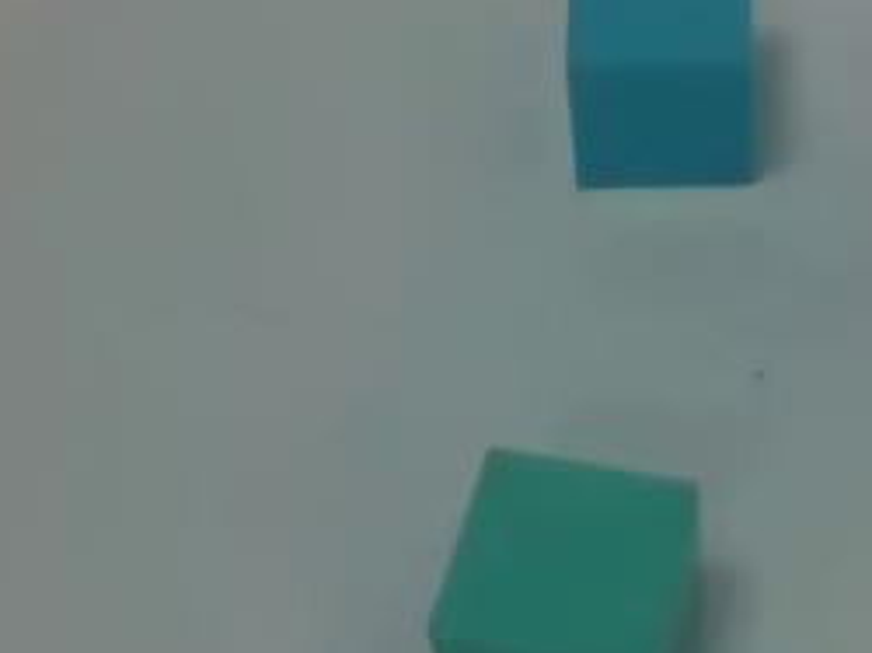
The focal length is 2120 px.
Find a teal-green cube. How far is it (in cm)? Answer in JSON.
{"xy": [563, 623], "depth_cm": 36.3}
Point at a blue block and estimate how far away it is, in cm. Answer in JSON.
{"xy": [664, 99], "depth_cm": 45.9}
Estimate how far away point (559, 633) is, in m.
0.362
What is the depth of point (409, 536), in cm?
42.8
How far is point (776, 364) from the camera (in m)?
0.450
